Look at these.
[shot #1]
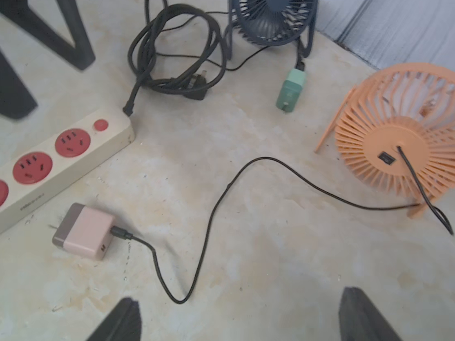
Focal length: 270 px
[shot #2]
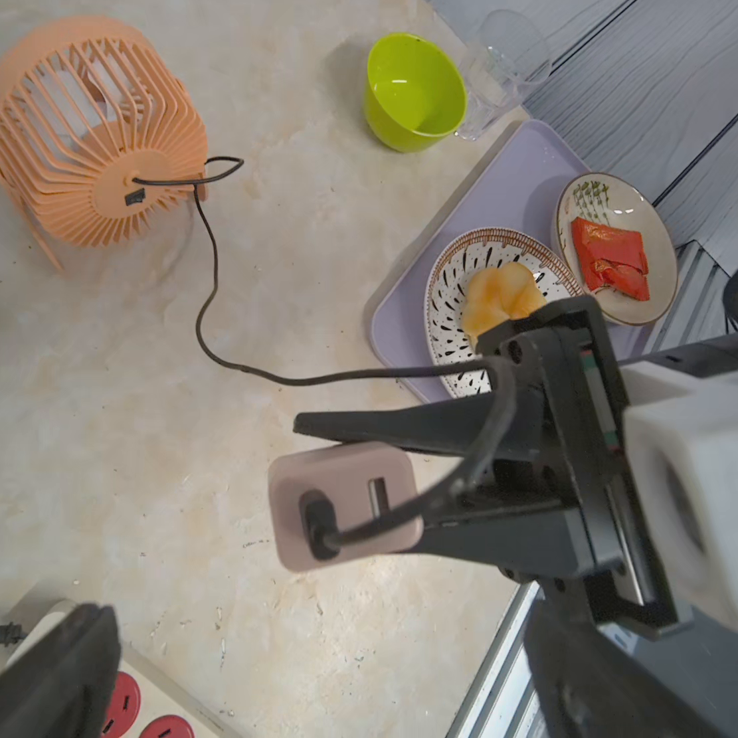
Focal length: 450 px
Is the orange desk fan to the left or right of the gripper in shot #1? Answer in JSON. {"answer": "right"}
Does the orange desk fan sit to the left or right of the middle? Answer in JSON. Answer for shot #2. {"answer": "left"}
